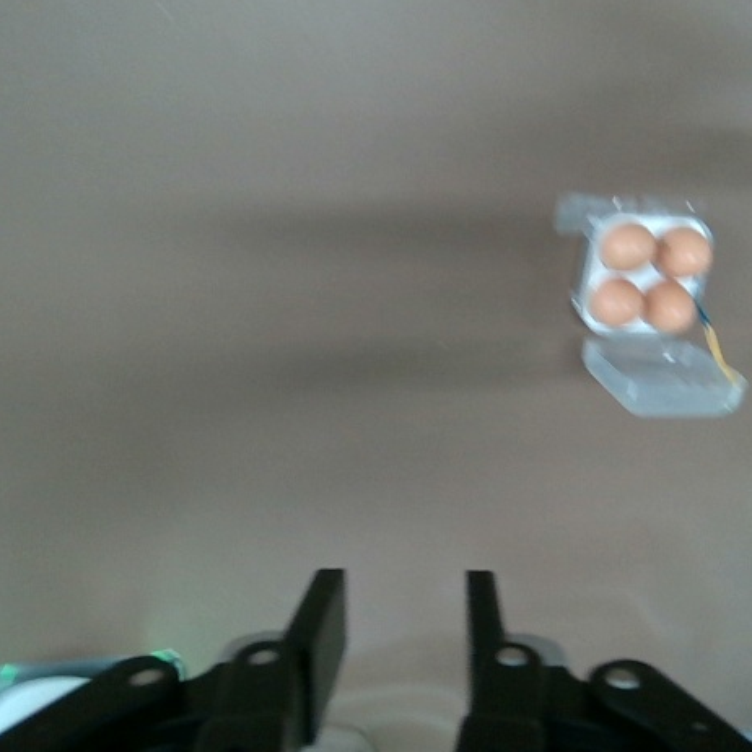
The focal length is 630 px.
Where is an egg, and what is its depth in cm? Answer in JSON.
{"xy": [684, 248], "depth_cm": 49.2}
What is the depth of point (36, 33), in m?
0.407
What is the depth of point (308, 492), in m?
0.586
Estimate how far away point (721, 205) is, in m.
0.543
